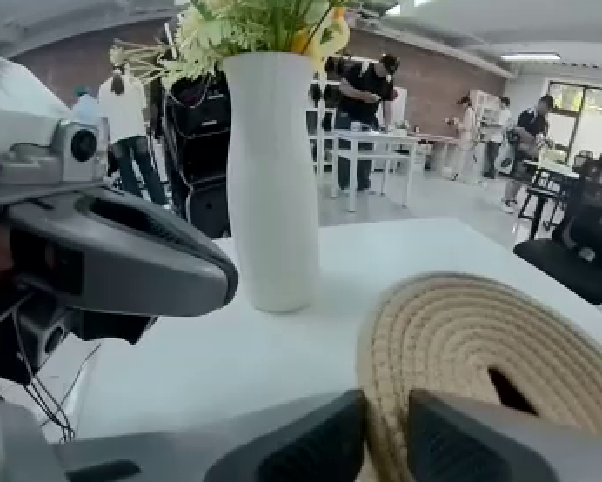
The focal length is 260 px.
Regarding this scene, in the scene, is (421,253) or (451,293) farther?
(421,253)

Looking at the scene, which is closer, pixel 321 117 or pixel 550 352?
pixel 550 352

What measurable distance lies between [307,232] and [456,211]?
3.227 metres

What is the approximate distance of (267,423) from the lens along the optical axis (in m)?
0.177

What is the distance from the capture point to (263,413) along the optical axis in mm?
187

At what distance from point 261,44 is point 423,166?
16.647 ft

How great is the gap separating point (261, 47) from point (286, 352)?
0.254 metres

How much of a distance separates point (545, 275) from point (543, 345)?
309 millimetres

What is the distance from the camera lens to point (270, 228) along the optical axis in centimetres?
24.1

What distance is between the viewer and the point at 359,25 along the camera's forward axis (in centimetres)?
367.8

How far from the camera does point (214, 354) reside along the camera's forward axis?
0.246m

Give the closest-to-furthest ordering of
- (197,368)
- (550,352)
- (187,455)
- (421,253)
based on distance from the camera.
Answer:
(550,352), (187,455), (197,368), (421,253)

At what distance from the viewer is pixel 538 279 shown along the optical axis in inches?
11.32

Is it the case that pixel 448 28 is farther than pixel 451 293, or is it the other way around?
pixel 448 28

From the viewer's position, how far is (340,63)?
372.3 centimetres

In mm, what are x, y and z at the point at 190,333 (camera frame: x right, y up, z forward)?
(-120, -93, 273)

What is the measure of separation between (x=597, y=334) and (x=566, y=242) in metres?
1.424

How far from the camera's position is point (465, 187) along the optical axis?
3.824 meters

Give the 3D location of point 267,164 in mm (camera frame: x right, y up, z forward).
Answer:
(-29, 63, 221)

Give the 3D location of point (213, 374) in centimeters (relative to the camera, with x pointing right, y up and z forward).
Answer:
(-8.4, -11.6, 22.4)

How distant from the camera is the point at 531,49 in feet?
9.680

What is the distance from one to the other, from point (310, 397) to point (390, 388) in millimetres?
116

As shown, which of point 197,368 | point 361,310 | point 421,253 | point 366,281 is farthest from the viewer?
point 421,253
